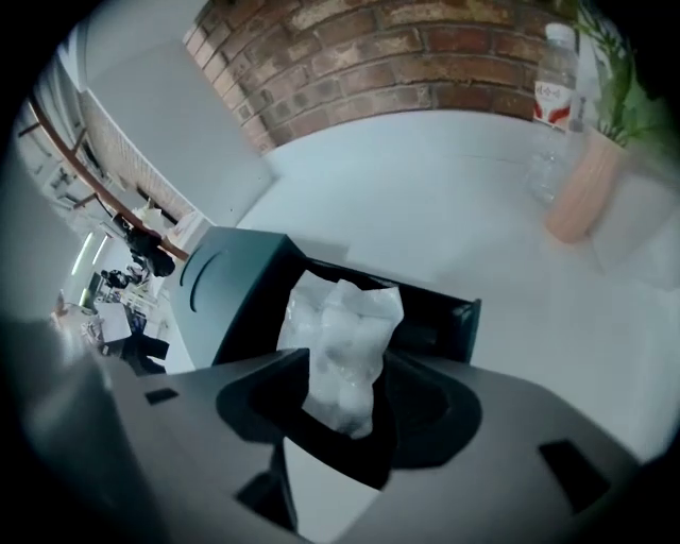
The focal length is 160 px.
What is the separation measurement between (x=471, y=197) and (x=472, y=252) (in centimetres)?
8.5

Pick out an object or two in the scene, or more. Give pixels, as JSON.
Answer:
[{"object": "plastic bottle", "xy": [554, 101]}]

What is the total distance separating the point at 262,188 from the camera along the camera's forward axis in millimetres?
411

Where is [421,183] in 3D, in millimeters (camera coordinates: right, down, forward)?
(113, -129, 206)

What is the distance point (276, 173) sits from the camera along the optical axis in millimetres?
409

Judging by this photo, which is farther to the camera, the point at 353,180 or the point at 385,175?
the point at 353,180

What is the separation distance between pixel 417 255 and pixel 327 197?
0.627ft

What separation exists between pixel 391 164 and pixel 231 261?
284 mm

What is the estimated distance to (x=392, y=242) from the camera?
0.186 metres

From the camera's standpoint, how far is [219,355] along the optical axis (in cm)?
10.2

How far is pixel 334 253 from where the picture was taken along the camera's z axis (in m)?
0.213

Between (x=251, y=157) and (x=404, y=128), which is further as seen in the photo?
(x=251, y=157)

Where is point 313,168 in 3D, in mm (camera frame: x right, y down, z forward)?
(-72, -245, 342)

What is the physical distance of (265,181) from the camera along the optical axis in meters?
0.410

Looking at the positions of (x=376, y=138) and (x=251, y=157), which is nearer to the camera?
(x=376, y=138)

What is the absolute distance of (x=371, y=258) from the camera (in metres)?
0.188

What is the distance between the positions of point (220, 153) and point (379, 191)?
38.8 cm

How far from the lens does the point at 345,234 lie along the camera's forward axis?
8.62 inches
